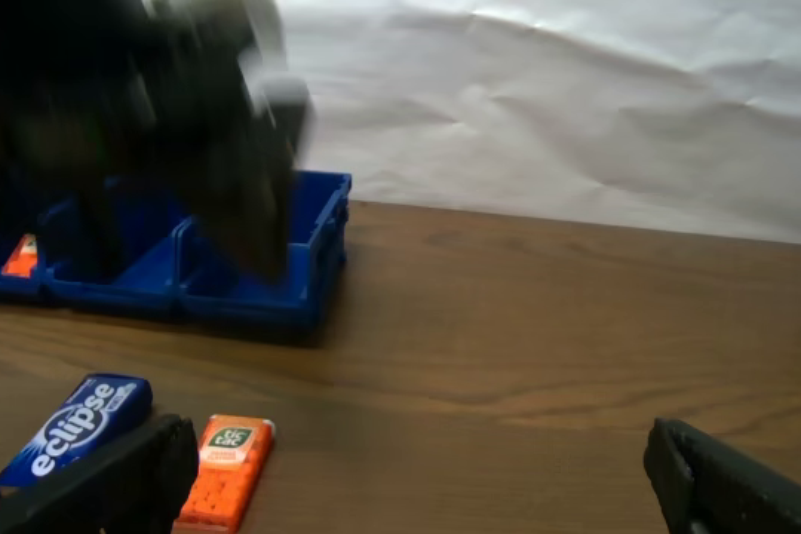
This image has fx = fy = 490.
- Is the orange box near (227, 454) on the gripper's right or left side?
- Left
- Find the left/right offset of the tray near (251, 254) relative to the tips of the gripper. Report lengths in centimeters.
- 6.0 cm to the left
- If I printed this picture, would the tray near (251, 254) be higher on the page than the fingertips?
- Yes
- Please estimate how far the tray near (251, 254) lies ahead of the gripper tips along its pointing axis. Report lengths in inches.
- 2.8 in
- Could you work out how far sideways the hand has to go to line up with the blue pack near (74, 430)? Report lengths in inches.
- 7.5 in to the left
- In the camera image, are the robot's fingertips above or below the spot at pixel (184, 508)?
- Above
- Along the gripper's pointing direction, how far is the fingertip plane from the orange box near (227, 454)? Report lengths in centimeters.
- 10.8 cm
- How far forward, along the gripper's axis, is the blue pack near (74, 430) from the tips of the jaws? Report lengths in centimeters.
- 11.0 cm
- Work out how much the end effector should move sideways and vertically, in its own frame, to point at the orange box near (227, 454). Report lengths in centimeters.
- 11.0 cm to the left, 13.7 cm down
